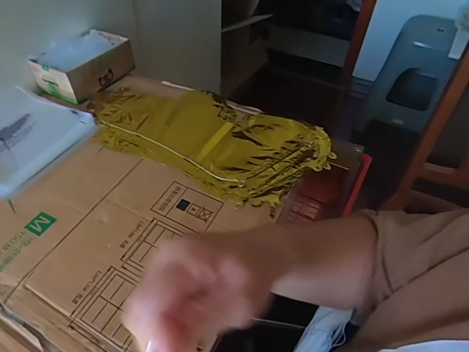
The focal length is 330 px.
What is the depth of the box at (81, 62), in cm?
71.0
